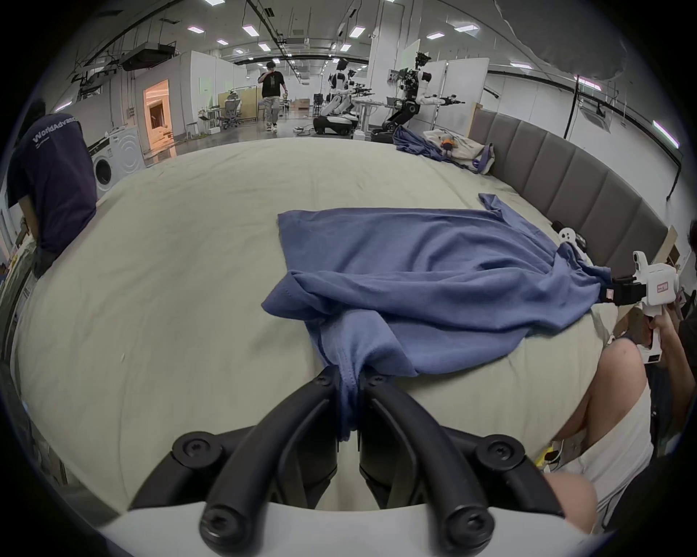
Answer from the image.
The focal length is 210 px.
Q1. Could you estimate how far the spot at pixel (243, 144) is from the camera?
[a] 692 millimetres
[b] 1251 millimetres
A1. [a]

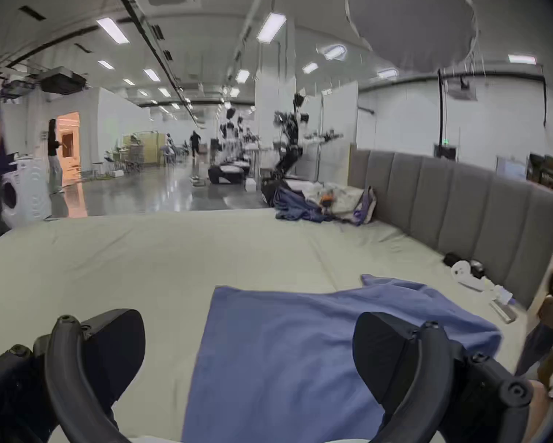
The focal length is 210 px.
Q2. Could you estimate how far the spot at pixel (275, 302) is from the camera?
[a] 583 millimetres
[b] 408 millimetres
A2. [b]

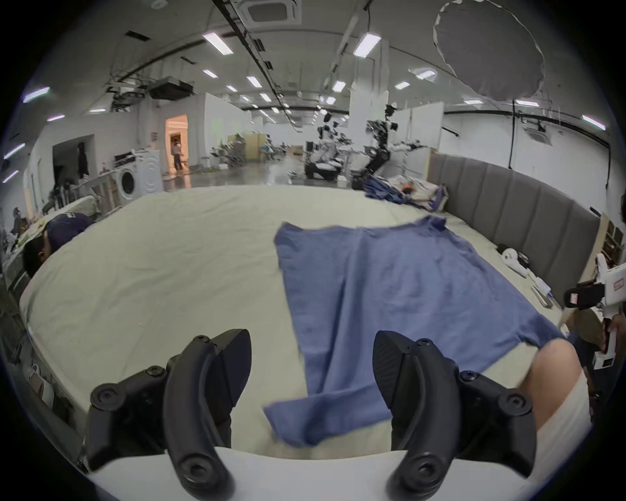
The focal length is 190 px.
Q3. Could you estimate how far the spot at pixel (401, 116) is from the camera?
[a] 825 millimetres
[b] 445 millimetres
[c] 2831 millimetres
[d] 1528 millimetres
A3. [c]

